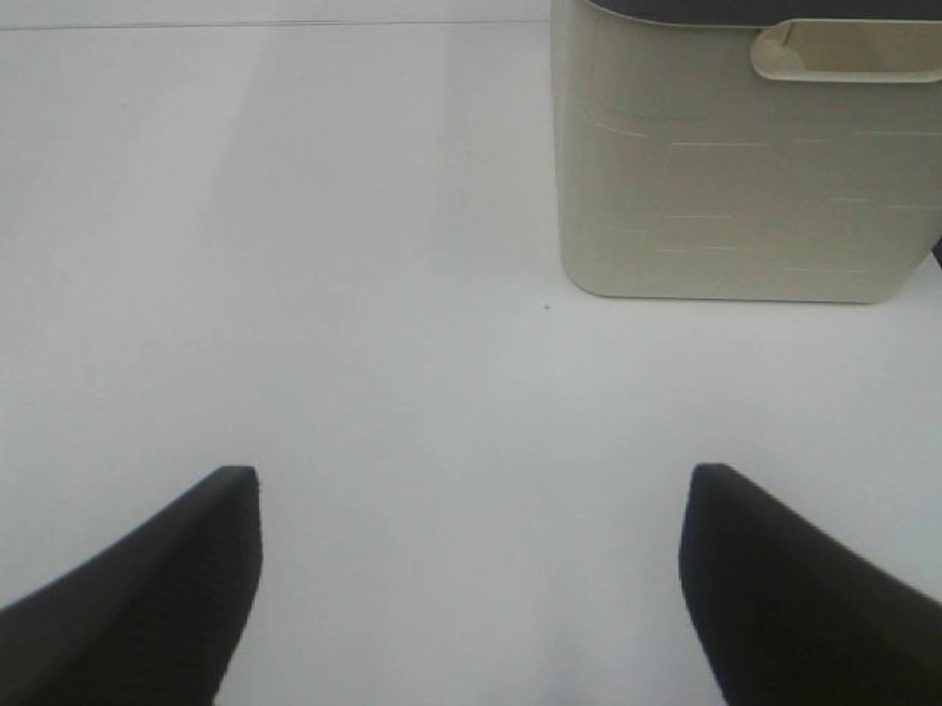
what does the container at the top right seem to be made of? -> it looks like it's made of molded plastic.
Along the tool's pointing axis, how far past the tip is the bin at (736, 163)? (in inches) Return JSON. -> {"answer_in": 10.7}
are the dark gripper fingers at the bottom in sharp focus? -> no, they look blurry
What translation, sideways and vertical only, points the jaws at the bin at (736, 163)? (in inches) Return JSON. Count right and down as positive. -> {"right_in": 5.5, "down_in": -0.6}
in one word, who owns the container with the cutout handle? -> unknown
